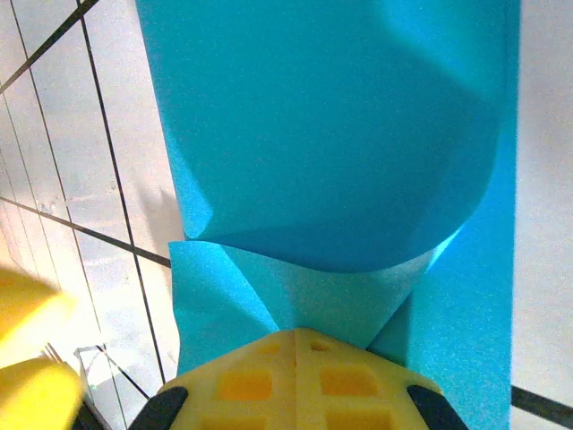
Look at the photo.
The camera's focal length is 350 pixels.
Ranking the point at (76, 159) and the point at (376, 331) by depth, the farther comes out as the point at (76, 159).
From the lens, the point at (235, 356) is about 76 millimetres away.
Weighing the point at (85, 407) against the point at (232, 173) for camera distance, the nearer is the point at (232, 173).
